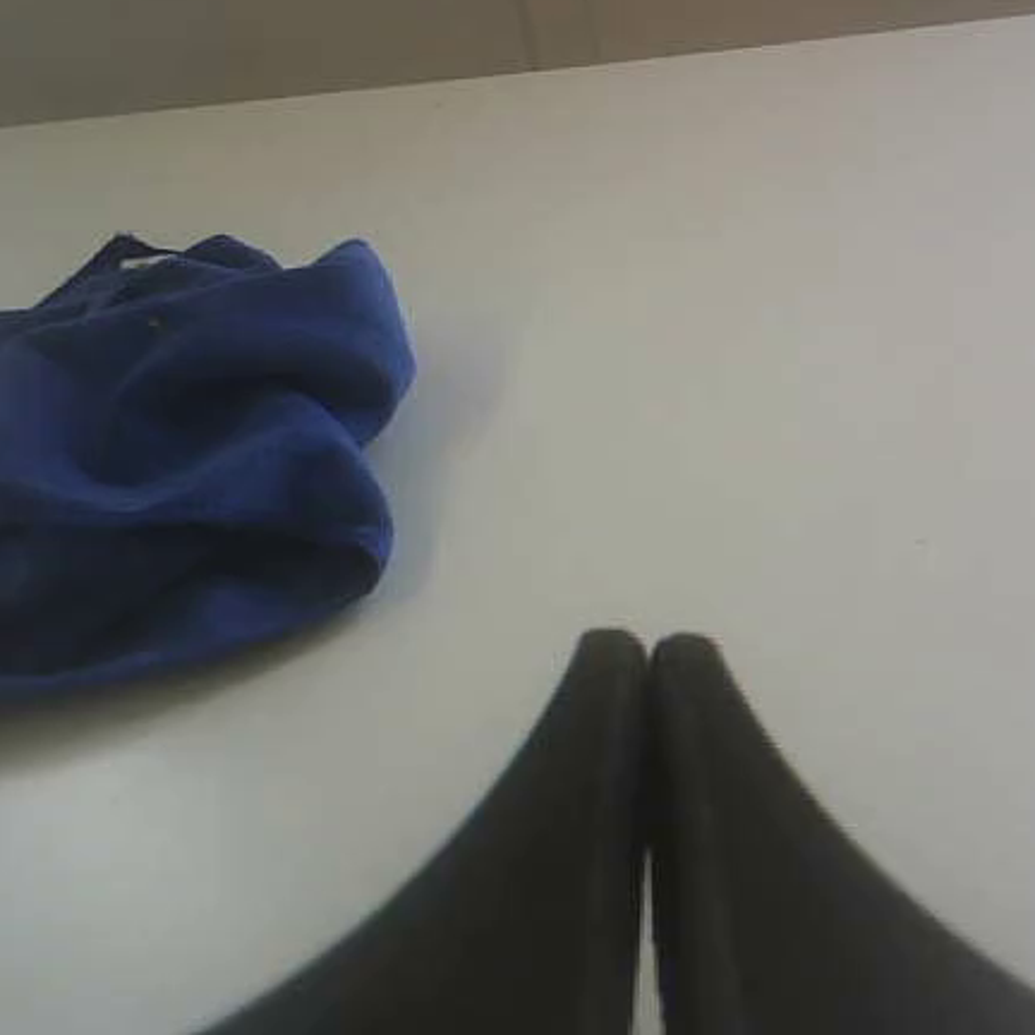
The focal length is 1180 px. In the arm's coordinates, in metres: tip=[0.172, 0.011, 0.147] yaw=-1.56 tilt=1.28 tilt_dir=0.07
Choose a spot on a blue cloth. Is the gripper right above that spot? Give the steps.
Blue cloth: pixel (53, 501)
Spot straight below the gripper: below the image
Offset right in the image ≈ -0.188 m
Offset up in the image ≈ 0.179 m
Image right, in the arm's axes = (cos(yaw), sin(yaw)) = (cos(-1.56), sin(-1.56)) = (0.011, -1.000)
Image up, in the arm's axes = (-sin(yaw), cos(yaw)) = (1.000, 0.011)
Move = offset right × image right + offset up × image up = -0.188 × (0.011, -1.000) + 0.179 × (1.000, 0.011) = (0.177, 0.190) m
Goal = tip + move = (0.172, 0.011) + (0.177, 0.190) = (0.349, 0.201) m
Length of the move = √(0.177² + 0.190²) = 0.260 m
Lined up (within 0.02 m)? 0.260 ≥ 0.02, so no
